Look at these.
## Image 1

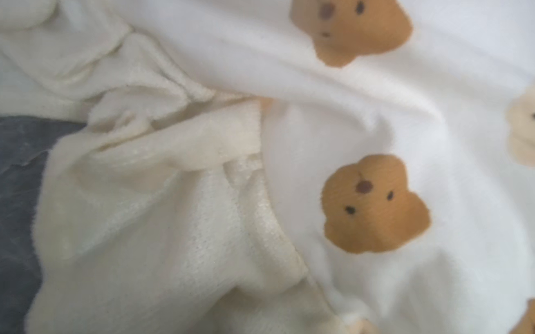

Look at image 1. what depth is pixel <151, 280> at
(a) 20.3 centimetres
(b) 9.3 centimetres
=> b
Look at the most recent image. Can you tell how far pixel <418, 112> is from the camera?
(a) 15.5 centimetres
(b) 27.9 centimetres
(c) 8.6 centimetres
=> c
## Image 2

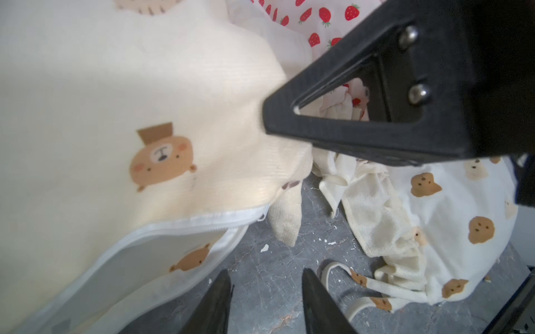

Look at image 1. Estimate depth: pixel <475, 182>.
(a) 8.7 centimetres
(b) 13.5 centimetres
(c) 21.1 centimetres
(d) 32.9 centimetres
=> a
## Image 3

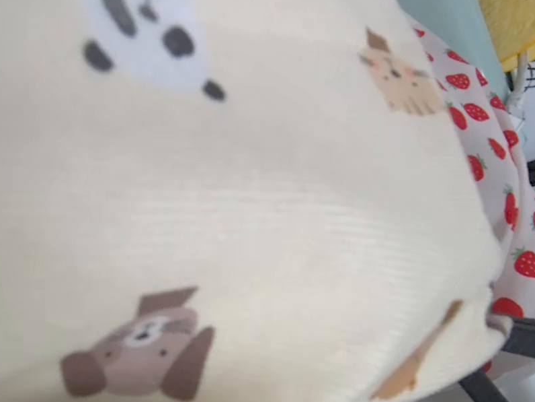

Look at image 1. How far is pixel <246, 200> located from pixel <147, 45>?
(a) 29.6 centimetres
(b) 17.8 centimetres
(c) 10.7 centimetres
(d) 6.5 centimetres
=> d
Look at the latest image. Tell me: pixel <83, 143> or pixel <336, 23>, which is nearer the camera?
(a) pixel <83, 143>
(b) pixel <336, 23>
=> a
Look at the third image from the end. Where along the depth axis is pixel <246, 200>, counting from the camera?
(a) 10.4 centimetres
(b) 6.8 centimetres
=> a
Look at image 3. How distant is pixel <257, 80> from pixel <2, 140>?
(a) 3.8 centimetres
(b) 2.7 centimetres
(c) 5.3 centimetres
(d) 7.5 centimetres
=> c
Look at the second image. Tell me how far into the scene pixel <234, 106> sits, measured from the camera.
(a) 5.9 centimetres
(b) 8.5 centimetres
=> b
